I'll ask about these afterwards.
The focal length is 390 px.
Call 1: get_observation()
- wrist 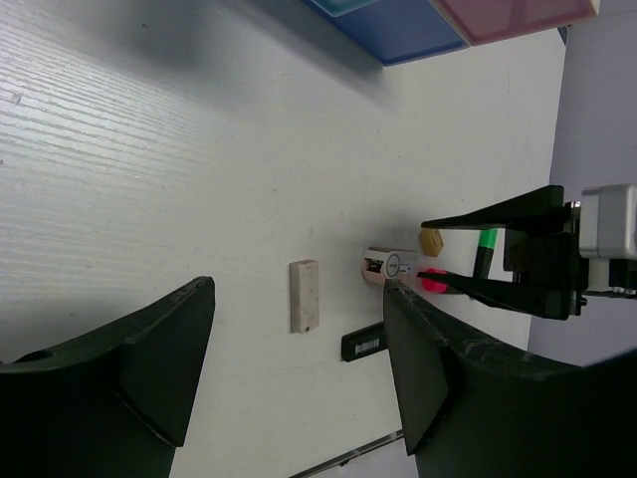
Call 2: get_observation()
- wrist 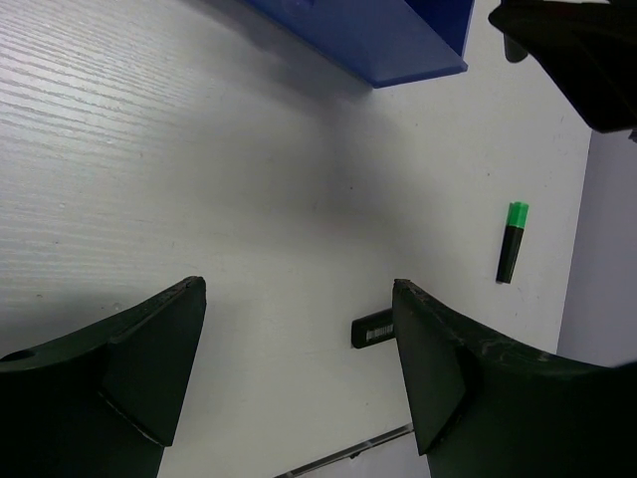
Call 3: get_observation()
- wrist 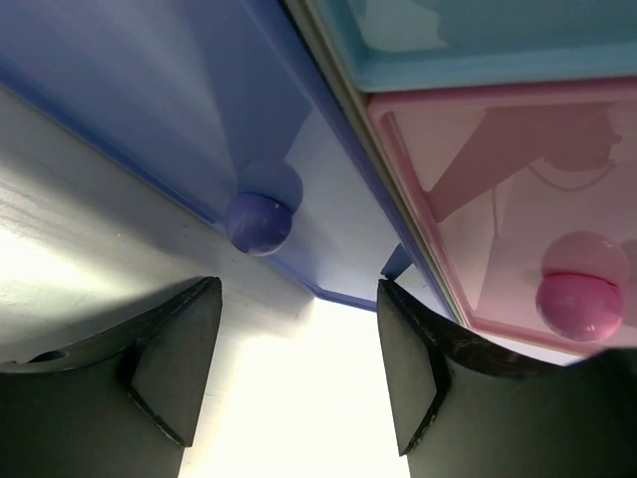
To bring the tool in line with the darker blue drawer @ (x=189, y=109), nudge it left.
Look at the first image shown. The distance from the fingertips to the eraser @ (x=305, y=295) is 0.15 m.
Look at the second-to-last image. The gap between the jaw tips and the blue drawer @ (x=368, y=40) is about 0.17 m.
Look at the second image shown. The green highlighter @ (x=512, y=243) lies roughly 0.44 m from the fingertips.
